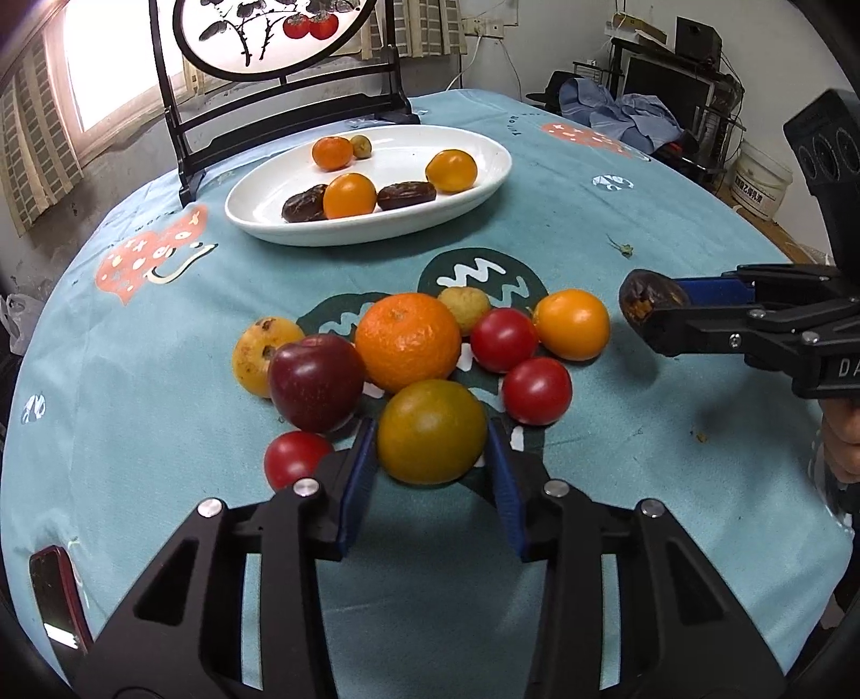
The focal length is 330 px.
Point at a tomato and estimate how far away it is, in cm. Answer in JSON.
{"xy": [538, 389], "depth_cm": 12.3}
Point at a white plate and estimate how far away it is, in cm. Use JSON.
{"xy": [401, 156], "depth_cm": 32.8}
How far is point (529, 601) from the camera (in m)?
0.088
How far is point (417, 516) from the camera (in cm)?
11.3
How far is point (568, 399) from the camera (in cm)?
12.6
